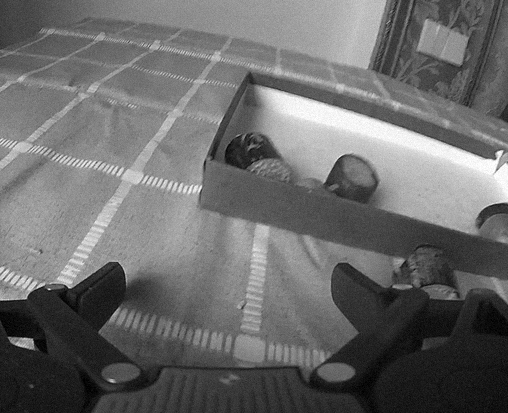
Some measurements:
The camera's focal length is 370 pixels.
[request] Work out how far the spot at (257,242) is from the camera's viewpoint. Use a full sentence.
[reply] In camera coordinates, the spot at (257,242) has a depth of 8 inches.
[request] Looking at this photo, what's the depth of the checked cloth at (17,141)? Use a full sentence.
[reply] Looking through the camera, the checked cloth at (17,141) is about 9 inches away.
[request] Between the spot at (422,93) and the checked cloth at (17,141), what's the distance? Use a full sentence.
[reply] A straight line from the spot at (422,93) to the checked cloth at (17,141) would be 25 inches long.
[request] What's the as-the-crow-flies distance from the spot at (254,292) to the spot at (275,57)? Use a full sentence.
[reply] Between the spot at (254,292) and the spot at (275,57), the distance is 19 inches.
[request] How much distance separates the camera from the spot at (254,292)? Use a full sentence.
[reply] The camera sees the spot at (254,292) at a depth of 7 inches.
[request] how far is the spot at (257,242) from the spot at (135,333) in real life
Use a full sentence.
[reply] A straight line from the spot at (135,333) to the spot at (257,242) would be 4 inches long.
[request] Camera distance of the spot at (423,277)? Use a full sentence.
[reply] The camera sees the spot at (423,277) at a depth of 7 inches.
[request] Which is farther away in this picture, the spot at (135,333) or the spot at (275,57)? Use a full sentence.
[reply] Seen from the camera, of the spot at (135,333) and the spot at (275,57) the further one is the spot at (275,57).
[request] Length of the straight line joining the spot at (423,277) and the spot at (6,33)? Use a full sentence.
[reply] The real-world distance between the spot at (423,277) and the spot at (6,33) is approximately 37 inches.
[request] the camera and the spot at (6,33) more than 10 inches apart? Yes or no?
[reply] Yes.
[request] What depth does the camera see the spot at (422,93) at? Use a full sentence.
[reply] Relative to the camera, the spot at (422,93) sits at a depth of 24 inches.
